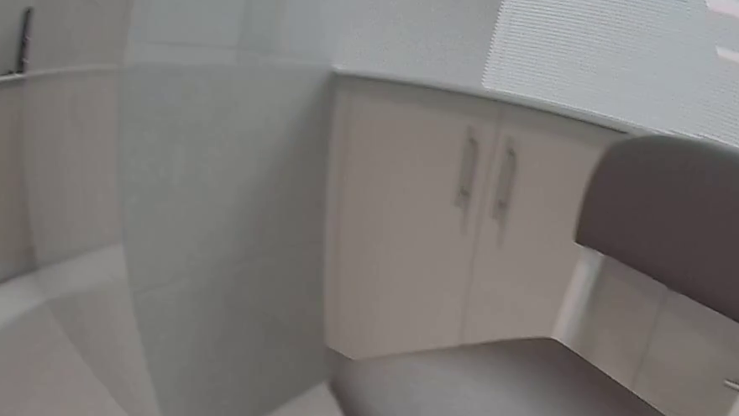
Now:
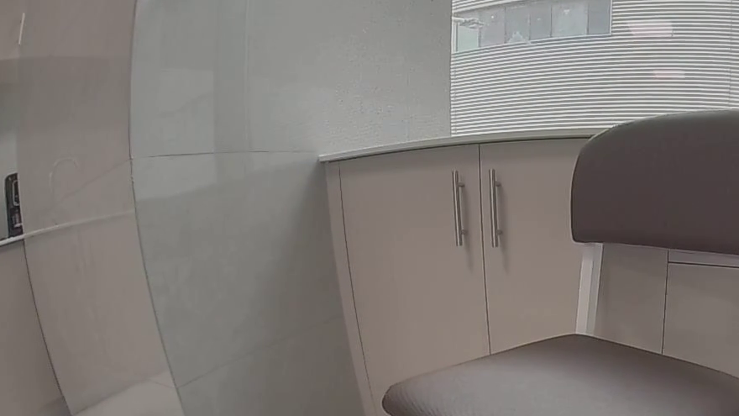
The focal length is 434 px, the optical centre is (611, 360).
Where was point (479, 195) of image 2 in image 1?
[489, 158]
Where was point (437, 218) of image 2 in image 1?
[440, 170]
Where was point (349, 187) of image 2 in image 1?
[358, 110]
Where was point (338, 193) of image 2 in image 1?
[344, 113]
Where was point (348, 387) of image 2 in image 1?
[313, 315]
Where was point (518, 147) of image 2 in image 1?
[544, 120]
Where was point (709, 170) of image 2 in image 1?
out of view
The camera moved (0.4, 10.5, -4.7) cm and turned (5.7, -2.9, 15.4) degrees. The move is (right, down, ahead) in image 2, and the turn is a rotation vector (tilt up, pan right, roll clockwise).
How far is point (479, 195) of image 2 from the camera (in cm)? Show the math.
Same point in image 1: (489, 158)
Lens distortion: too large to triangulate
Depth by eye ≈ 80.2 cm
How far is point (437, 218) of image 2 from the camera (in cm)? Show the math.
Same point in image 1: (440, 170)
Lens distortion: too large to triangulate
Depth by eye ≈ 83.8 cm
